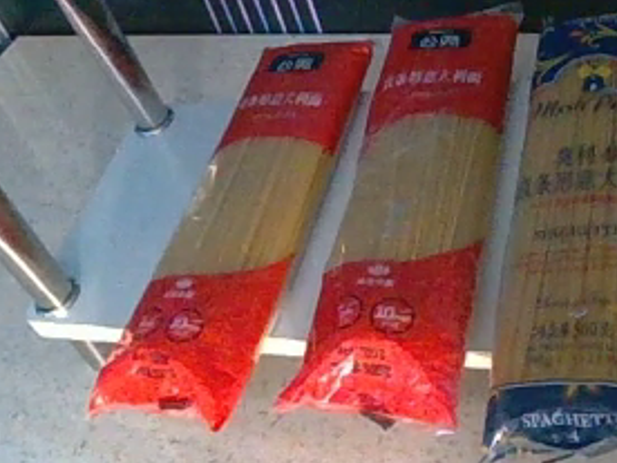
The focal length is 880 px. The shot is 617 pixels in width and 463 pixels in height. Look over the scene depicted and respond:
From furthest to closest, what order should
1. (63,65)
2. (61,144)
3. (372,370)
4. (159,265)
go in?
(63,65)
(61,144)
(159,265)
(372,370)

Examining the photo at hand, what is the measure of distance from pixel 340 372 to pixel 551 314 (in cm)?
10.0

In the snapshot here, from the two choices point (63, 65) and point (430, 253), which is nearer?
point (430, 253)

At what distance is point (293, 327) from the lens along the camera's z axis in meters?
0.477

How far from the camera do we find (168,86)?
31.10 inches

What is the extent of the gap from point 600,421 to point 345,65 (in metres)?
0.296

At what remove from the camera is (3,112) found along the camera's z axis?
0.852 meters

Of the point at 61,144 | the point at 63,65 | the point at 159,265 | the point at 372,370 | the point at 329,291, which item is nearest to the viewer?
the point at 372,370

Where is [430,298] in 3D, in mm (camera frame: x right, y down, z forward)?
(57, 31, 424)

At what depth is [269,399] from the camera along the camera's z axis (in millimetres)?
534

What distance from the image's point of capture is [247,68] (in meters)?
0.770

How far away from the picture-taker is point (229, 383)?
44.5cm

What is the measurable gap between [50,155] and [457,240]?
0.456 meters

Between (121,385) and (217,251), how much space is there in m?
0.087

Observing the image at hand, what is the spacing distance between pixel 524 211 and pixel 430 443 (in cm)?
13.5

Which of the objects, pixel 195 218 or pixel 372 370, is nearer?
pixel 372 370

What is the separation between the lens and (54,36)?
0.924 m

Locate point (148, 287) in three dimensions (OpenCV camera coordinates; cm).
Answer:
(-9.0, 3.1, 49.7)

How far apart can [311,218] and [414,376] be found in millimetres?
139

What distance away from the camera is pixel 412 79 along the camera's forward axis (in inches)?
21.07

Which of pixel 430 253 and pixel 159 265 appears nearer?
pixel 430 253

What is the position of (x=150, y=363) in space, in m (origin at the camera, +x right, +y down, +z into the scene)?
(-0.080, 0.066, 0.452)

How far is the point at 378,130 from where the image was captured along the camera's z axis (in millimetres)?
518
